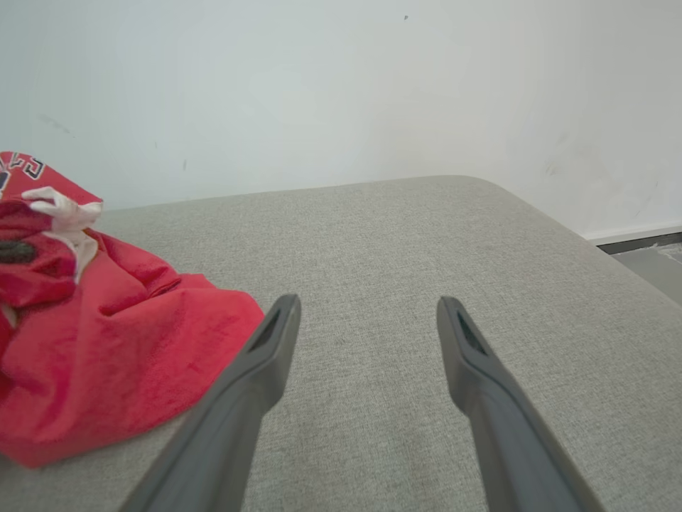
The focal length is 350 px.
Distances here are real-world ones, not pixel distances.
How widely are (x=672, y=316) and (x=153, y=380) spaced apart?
13.35 inches

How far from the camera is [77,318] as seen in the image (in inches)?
6.49

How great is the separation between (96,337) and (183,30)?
1.619 feet

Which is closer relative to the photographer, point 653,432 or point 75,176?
point 653,432

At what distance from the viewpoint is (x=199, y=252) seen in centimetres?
30.4

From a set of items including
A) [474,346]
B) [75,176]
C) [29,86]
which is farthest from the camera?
[75,176]

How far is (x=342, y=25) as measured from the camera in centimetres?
51.6

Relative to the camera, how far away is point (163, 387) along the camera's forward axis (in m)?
0.175

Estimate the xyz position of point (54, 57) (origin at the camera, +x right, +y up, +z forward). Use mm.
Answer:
(-383, 265, 478)

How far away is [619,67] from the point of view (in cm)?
63.1

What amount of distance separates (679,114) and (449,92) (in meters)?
0.601

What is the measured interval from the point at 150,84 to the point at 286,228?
35.8 cm

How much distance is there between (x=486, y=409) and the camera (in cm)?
7.1

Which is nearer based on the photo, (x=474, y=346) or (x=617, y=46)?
(x=474, y=346)

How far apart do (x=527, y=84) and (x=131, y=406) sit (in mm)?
738

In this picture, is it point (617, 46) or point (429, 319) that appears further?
point (617, 46)

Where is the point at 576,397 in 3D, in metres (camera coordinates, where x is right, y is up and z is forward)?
(0.131, -0.080, 0.183)

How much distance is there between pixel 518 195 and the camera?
74.0 centimetres

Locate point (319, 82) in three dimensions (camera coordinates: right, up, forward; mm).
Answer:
(-35, 272, 554)

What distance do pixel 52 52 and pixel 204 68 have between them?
19.0cm

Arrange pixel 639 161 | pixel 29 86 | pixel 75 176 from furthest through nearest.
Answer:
pixel 639 161, pixel 75 176, pixel 29 86

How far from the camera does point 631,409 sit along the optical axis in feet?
0.578

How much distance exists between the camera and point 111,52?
0.487 meters
